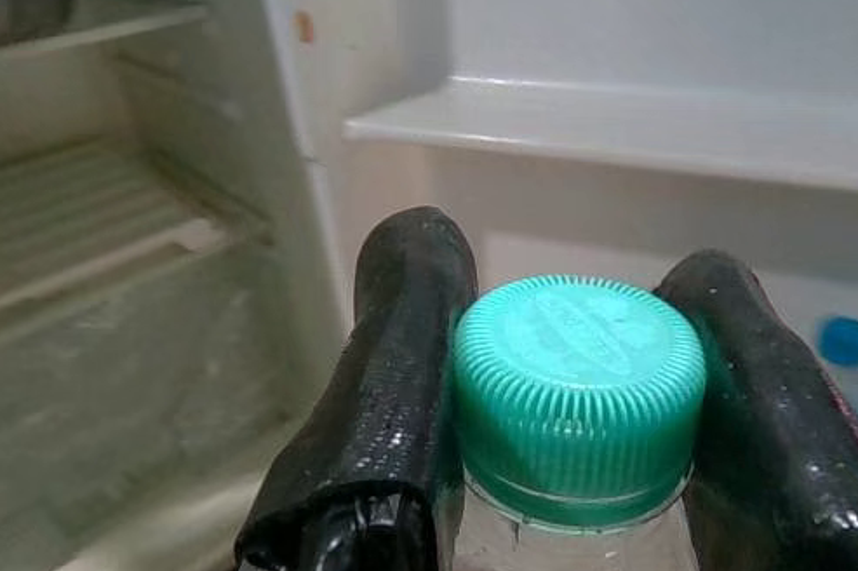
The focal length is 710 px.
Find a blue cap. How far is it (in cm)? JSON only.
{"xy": [846, 338], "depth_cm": 35.6}
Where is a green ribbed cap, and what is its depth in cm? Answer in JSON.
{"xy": [580, 373], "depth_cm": 7.1}
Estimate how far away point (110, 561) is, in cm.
58.9
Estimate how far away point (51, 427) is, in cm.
55.0
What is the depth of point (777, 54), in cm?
31.6
